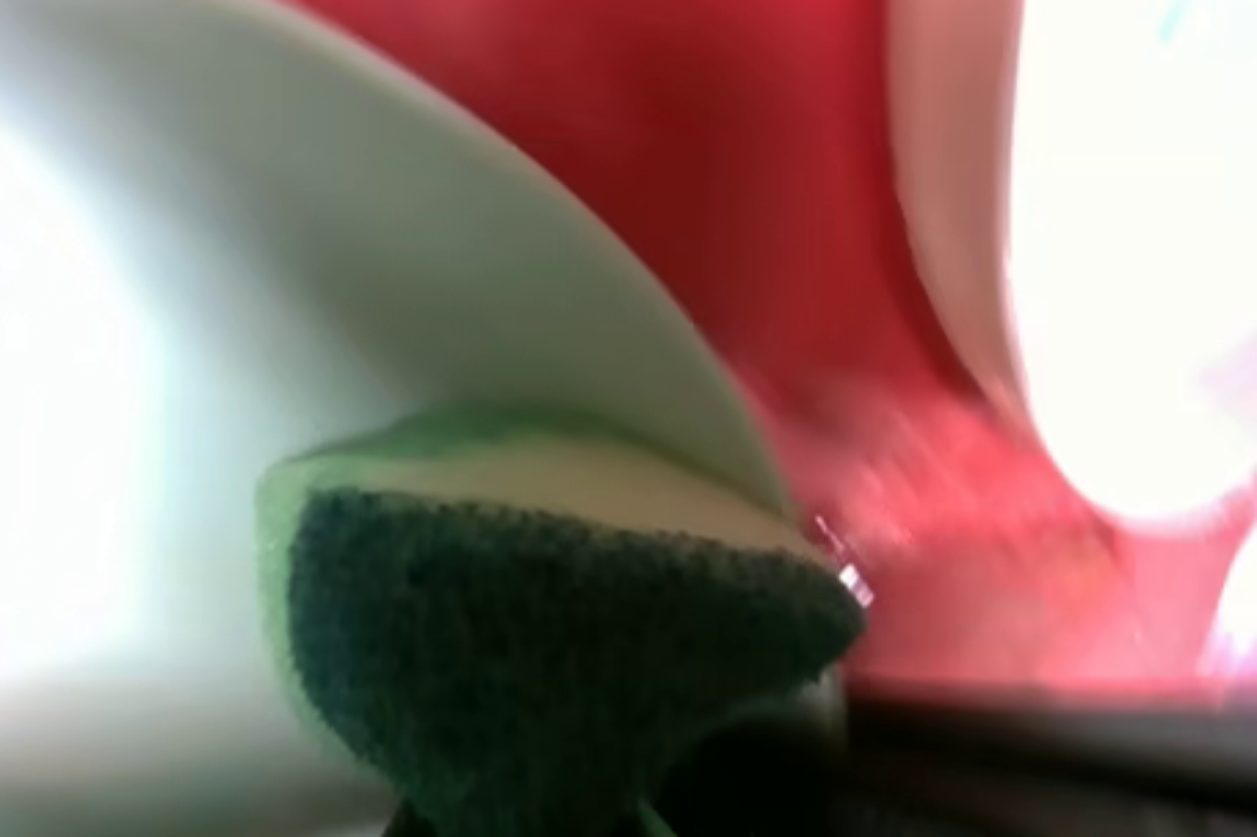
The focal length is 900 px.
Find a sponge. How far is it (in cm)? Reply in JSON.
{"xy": [545, 606], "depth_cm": 6.7}
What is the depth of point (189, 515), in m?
0.074
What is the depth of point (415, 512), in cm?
6.5
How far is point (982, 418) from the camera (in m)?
0.128
